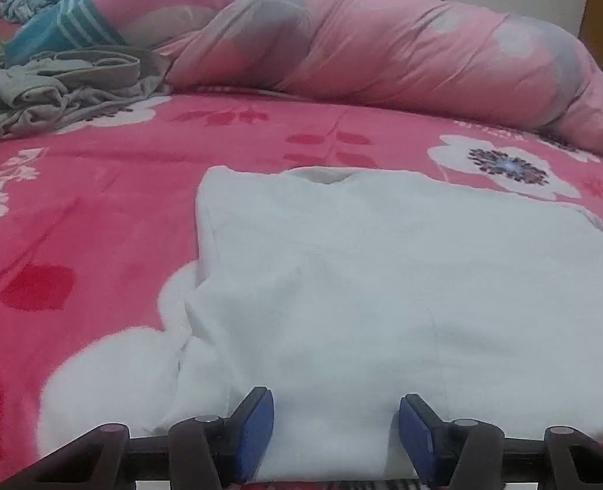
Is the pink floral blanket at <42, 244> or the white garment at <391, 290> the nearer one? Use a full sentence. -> From the camera's viewpoint, the closer of the pink floral blanket at <42, 244> and the white garment at <391, 290> is the white garment.
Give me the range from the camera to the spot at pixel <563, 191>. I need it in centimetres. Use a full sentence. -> The depth of the spot at pixel <563, 191> is 52.8 centimeters.
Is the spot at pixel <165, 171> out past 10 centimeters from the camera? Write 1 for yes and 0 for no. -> 1
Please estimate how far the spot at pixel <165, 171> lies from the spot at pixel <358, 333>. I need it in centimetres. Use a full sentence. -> From the spot at pixel <165, 171> to the spot at pixel <358, 333> it is 25.1 centimeters.
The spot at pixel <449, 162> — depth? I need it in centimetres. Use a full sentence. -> The z-distance from the camera to the spot at pixel <449, 162> is 52.7 centimeters.
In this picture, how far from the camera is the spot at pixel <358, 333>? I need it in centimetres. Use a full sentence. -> In this image, the depth of the spot at pixel <358, 333> is roughly 17.1 centimeters.
